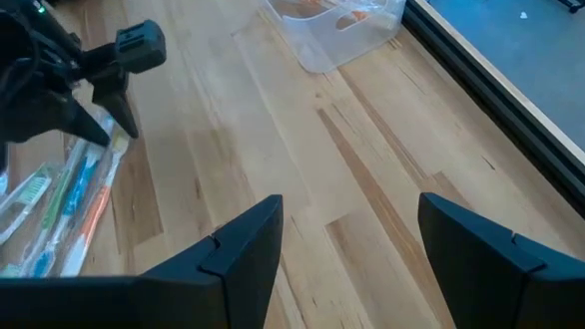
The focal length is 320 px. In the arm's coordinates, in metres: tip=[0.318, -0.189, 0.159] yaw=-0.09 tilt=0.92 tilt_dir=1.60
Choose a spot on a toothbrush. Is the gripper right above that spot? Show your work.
Toothbrush: at (76, 255)
Going straight down, the gripper lands at: (371, 284)
Gap right in the image ≈ -0.263 m
Gap up in the image ≈ 0.025 m
Image right, in the arm's axes = (cos(yaw), sin(yaw)) = (cos(-0.09), sin(-0.09)) = (0.996, -0.090)
Image up, in the arm's axes = (-sin(yaw), cos(yaw)) = (0.090, 0.996)
Move = gap right × image right + gap up × image up = -0.263 × (0.996, -0.090) + 0.025 × (0.090, 0.996) = (-0.260, 0.049) m
Target = tip + move = (0.318, -0.189) + (-0.260, 0.049) = (0.058, -0.140) m
Distance to move = √((-0.260)² + 0.049²) = 0.265 m
Lined up (within 0.02 m)? 0.265 ≥ 0.02, so no
